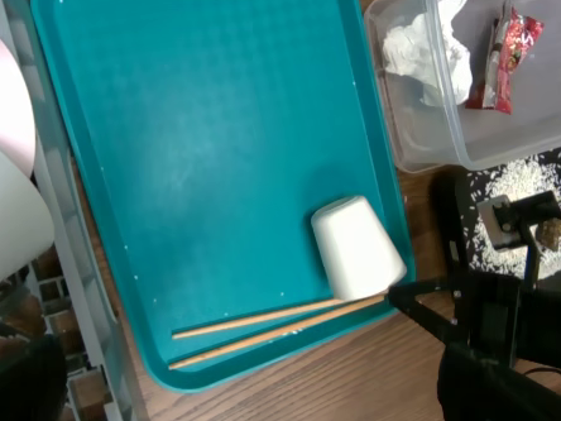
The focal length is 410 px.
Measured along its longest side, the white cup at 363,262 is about 0.095 m.
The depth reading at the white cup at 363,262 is 0.384 m.
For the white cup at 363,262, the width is 0.066 m.
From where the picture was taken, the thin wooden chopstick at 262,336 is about 0.422 m away.
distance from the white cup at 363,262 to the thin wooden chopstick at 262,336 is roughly 0.130 m
